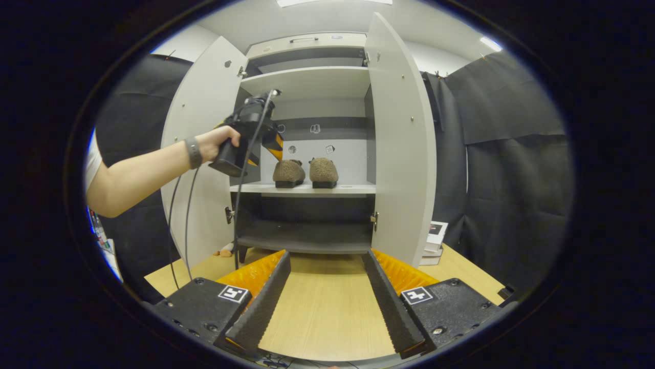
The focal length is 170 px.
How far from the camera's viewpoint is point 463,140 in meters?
0.82

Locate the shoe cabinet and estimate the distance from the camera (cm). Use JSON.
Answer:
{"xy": [307, 81], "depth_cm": 48.9}

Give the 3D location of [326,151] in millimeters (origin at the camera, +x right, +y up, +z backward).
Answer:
(-8, 180, -699)

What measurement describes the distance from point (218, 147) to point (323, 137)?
524 mm

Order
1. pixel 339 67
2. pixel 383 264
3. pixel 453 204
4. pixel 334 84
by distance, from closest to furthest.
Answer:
pixel 383 264
pixel 339 67
pixel 334 84
pixel 453 204

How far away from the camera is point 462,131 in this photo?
81.0cm

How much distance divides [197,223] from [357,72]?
691 millimetres

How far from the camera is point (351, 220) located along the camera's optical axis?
66.4cm

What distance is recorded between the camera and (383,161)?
1.200 feet

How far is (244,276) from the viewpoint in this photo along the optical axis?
0.297 ft

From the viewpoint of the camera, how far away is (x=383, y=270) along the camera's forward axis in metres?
0.11

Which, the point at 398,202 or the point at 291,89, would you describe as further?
the point at 291,89

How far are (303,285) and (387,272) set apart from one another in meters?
0.38

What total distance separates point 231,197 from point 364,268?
503mm

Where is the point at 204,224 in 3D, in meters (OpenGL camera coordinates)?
(-0.314, -0.105, -0.319)

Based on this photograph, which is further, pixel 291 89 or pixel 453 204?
pixel 453 204

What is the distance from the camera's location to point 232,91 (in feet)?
1.27

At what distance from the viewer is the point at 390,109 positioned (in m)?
0.29
